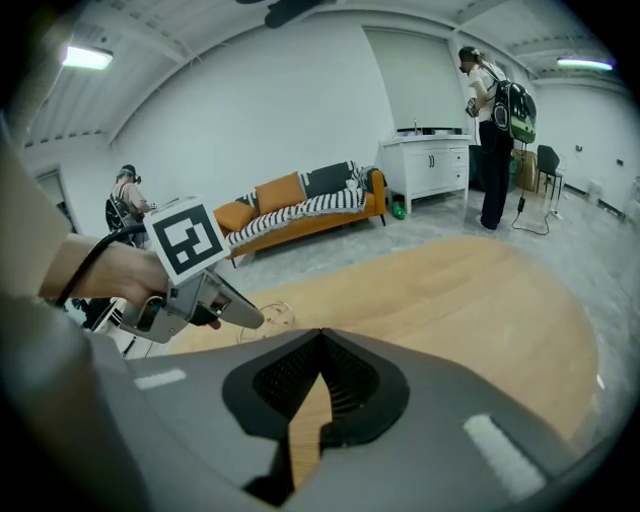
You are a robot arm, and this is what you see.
Which is closer to where the photo was taken from, the point at [436, 197] or the cup @ [271, 316]?
=> The cup @ [271, 316].
Which is closer to where the photo was taken from, the point at [321, 215] or the point at [429, 251]?
=> The point at [429, 251].
Which is closer to where the photo was taken from, the point at [412, 271] or the point at [379, 144]?
=> The point at [412, 271].
How far away from the viewer does the point at [223, 132] sit?
=> About 1.30 m.
